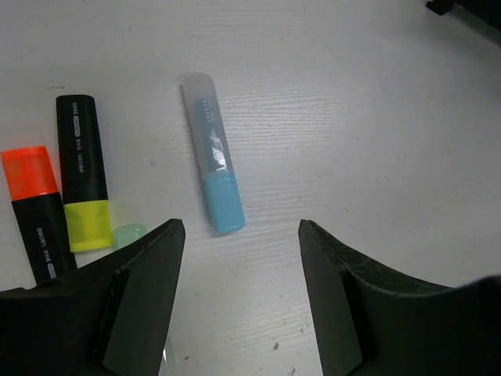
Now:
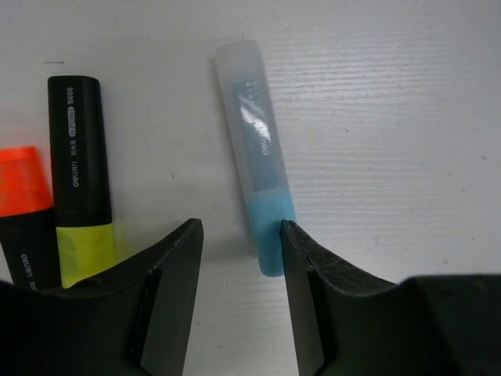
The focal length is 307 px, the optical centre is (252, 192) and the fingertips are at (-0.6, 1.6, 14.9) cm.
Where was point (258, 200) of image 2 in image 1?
[212, 178]
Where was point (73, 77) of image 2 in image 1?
[76, 96]
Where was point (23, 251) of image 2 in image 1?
[38, 225]
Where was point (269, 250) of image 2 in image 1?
[220, 213]
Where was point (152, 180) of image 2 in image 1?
[136, 167]
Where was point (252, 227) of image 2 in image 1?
[207, 197]
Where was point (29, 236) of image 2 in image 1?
[42, 213]
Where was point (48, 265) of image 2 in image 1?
[58, 235]
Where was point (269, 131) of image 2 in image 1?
[219, 132]
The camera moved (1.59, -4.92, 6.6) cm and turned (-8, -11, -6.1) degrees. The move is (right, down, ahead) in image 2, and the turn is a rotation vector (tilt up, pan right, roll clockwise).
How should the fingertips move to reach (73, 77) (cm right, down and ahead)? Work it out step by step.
Match in image 1: (76, 96)
Lens distortion: small
Corrected for the turn = (76, 96) rotated by (8, 11, 6.1) degrees = (153, 42)
Parallax in x = 153 − 73 = 80 px
Pixels from centre = 153 − 252 = -99 px
Depth = (focal length × move right − pixels from centre × move ahead) / parallax = (307 × 1.59 − (-99) × 6.6) / 80 = (488.13 − (-653.4)) / 80 = 1141.53 / 80 = 14.3 cm
Right of the camera = (x − centre x) × depth / focal length = (73 − 252) × 14.3 / 307 = -8.3 cm
Down from the camera = (y − centre y) × depth / focal length = (77 − 192) × 14.3 / 307 = -5.4 cm
Offset = (right, down, depth) − fingertips = (-8.3, -5.4, 14.3) − (-0.6, 1.6, 14.9) = (-7.7, -7.0, -0.6) cm
Would the fingertips close on that exact spot? no
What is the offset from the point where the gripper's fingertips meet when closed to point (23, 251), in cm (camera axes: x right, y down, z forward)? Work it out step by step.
Match in image 1: (38, 225)
Lens distortion: small
Corrected for the turn = (38, 225) rotated by (8, 11, 6.1) degrees = (116, 163)
Parallax in x = 116 − 23 = 93 px
Pixels from centre = 116 − 252 = -136 px
Depth = (focal length × move right − pixels from centre × move ahead) / parallax = (307 × 1.59 − (-136) × 6.6) / 93 = (488.13 − (-897.6)) / 93 = 1385.73 / 93 = 14.9 cm
Right of the camera ≈ -11.3 cm
Down from the camera ≈ 2.9 cm
Offset = (right, down, depth) − fingertips = (-11.3, 2.9, 14.9) − (-0.6, 1.6, 14.9) = (-10.7, 1.3, 0.0) cm
Would the fingertips close on that exact spot? no
